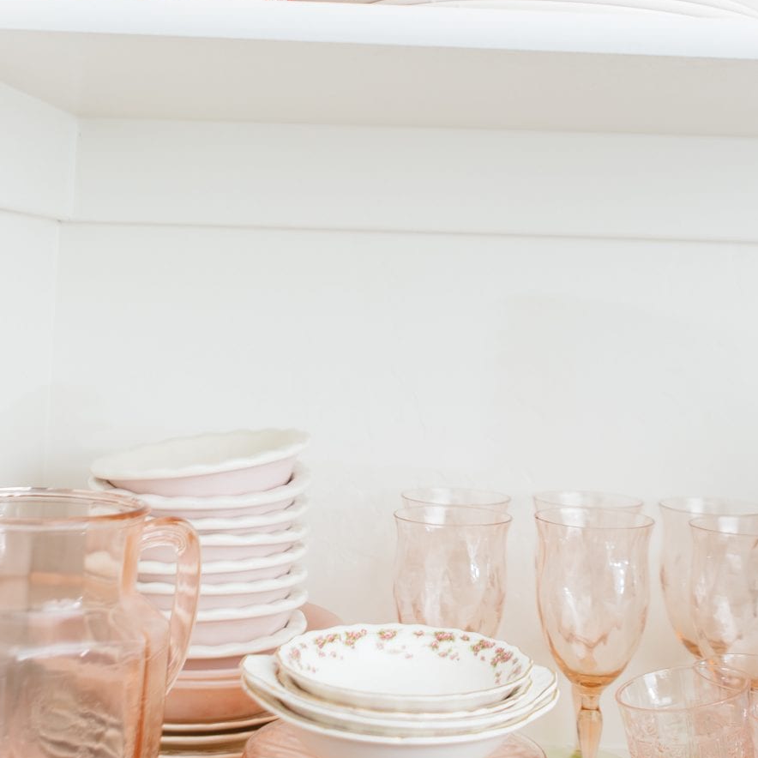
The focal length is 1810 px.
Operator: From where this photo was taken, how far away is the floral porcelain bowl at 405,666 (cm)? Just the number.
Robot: 102.6
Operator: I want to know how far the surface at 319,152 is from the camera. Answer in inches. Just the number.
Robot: 50.3
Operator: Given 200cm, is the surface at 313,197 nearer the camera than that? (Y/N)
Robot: Y
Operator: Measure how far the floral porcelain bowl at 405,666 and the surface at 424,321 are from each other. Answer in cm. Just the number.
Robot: 30.4
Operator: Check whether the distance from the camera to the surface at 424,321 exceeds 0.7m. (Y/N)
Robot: Y
